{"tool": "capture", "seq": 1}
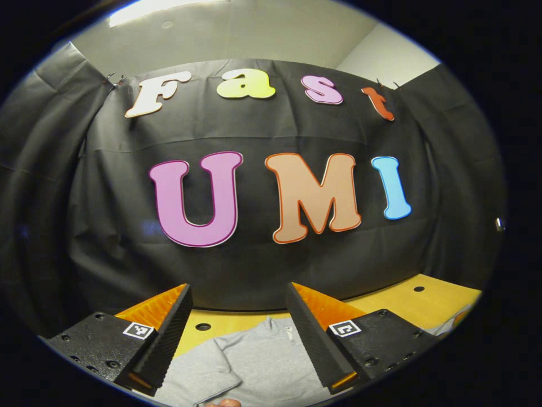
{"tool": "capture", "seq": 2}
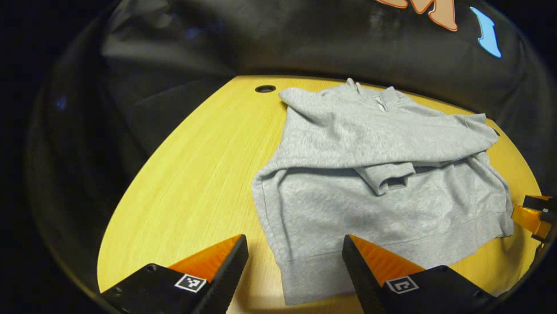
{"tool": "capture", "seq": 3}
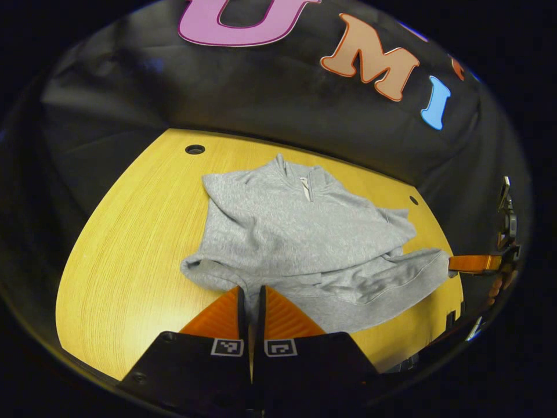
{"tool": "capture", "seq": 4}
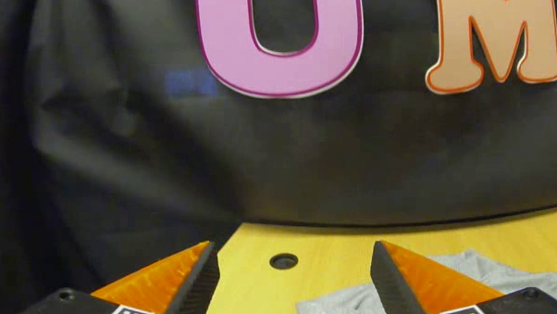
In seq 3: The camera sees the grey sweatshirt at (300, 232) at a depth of 0.299 m.
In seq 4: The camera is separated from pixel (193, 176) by 0.543 m.
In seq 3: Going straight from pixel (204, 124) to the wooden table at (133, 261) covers 0.453 m.
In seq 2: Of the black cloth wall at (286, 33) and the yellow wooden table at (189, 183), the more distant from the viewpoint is the black cloth wall.
